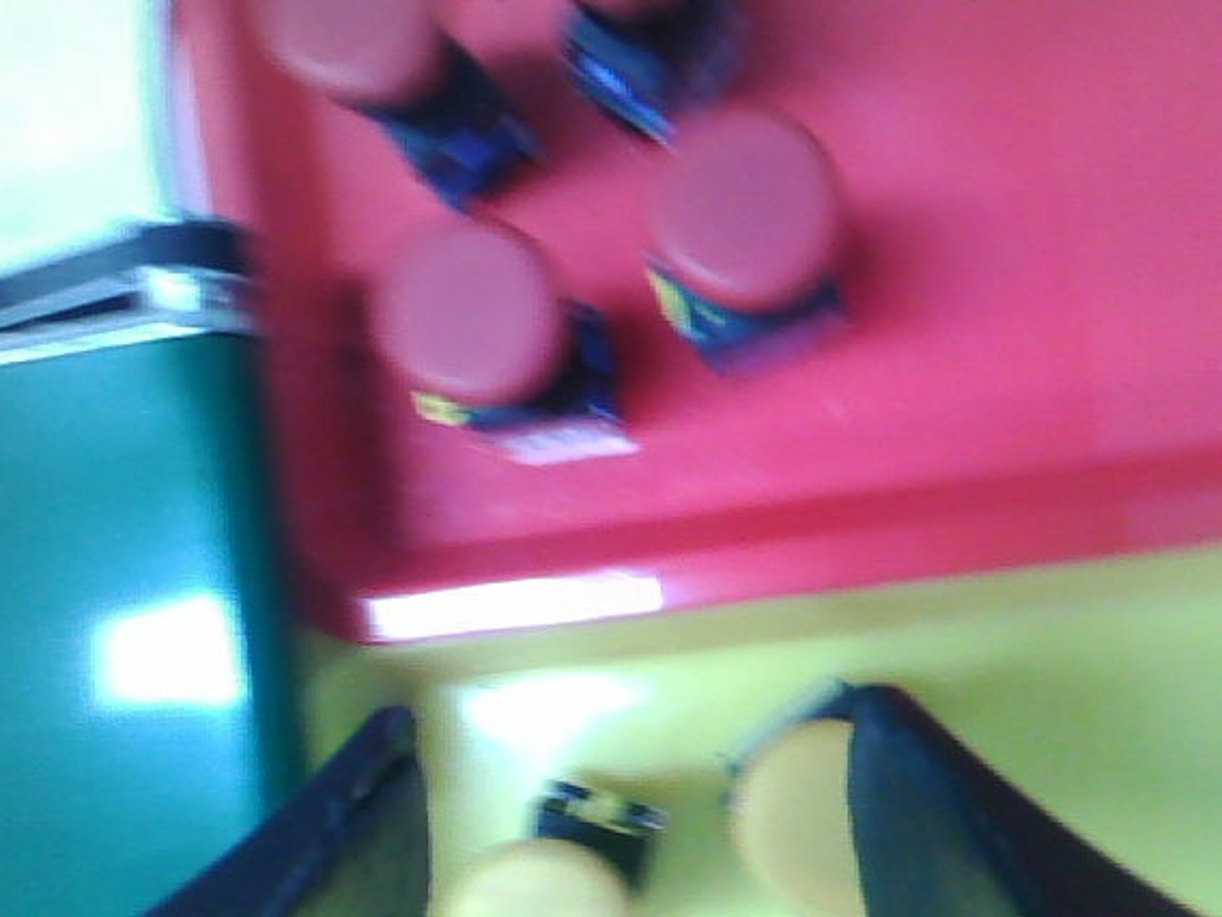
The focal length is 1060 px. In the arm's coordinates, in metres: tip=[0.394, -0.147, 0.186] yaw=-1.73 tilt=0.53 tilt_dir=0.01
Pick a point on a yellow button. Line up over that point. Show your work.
Yellow button: at (792, 827)
Where the gripper would land: (709, 712)
Offset right in the picture ≈ 0.018 m
Offset up in the picture ≈ -0.018 m
Picture right, in the arm's axes = (cos(yaw), sin(yaw)) = (cos(-1.73), sin(-1.73)) = (-0.159, -0.987)
Picture up, in the arm's axes = (-sin(yaw), cos(yaw)) = (0.987, -0.159)
Move = offset right × picture right + offset up × picture up = 0.018 × (-0.159, -0.987) + (-0.018) × (0.987, -0.159) = (-0.021, -0.015) m
New position = tip + move = (0.394, -0.147) + (-0.021, -0.015) = (0.373, -0.162) m
Length of the move = √((-0.021)² + (-0.015)²) = 0.026 m
Lined up before moving (within 0.02 m)? 0.026 ≥ 0.02, so no
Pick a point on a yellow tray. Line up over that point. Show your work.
Yellow tray: at (1141, 694)
Where the gripper would land: (709, 712)
Offset right in the picture ≈ 0.107 m
Offset up in the picture ≈ 0.003 m
Picture right, in the arm's axes = (cos(yaw), sin(yaw)) = (cos(-1.73), sin(-1.73)) = (-0.159, -0.987)
Picture up, in the arm's axes = (-sin(yaw), cos(yaw)) = (0.987, -0.159)
Move = offset right × picture right + offset up × picture up = 0.107 × (-0.159, -0.987) + 0.003 × (0.987, -0.159) = (-0.014, -0.106) m
New position = tip + move = (0.394, -0.147) + (-0.014, -0.106) = (0.380, -0.253) m
Length of the move = √((-0.014)² + (-0.106)²) = 0.107 m
Lined up before moving (within 0.02 m)? 0.107 ≥ 0.02, so no
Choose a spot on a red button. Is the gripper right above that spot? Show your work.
Red button: at (467, 306)
Where the gripper would land: (709, 712)
Offset right in the picture ≈ -0.043 m
Offset up in the picture ≈ 0.084 m
Picture right, in the arm's axes = (cos(yaw), sin(yaw)) = (cos(-1.73), sin(-1.73)) = (-0.159, -0.987)
Picture up, in the arm's axes = (-sin(yaw), cos(yaw)) = (0.987, -0.159)
Move = offset right × picture right + offset up × picture up = -0.043 × (-0.159, -0.987) + 0.084 × (0.987, -0.159) = (0.090, 0.029) m
New position = tip + move = (0.394, -0.147) + (0.090, 0.029) = (0.484, -0.118) m
Length of the move = √(0.090² + 0.029²) = 0.095 m
Lined up (within 0.02 m)? 0.095 ≥ 0.02, so no
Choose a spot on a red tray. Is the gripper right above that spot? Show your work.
Red tray: at (1074, 371)
Where the gripper would land: (709, 712)
Offset right in the picture ≈ 0.096 m
Offset up in the picture ≈ 0.085 m
Picture right, in the arm's axes = (cos(yaw), sin(yaw)) = (cos(-1.73), sin(-1.73)) = (-0.159, -0.987)
Picture up, in the arm's axes = (-sin(yaw), cos(yaw)) = (0.987, -0.159)
Move = offset right × picture right + offset up × picture up = 0.096 × (-0.159, -0.987) + 0.085 × (0.987, -0.159) = (0.069, -0.108) m
New position = tip + move = (0.394, -0.147) + (0.069, -0.108) = (0.463, -0.255) m
Length of the move = √(0.069² + (-0.108)²) = 0.128 m
Lined up (within 0.02 m)? 0.128 ≥ 0.02, so no
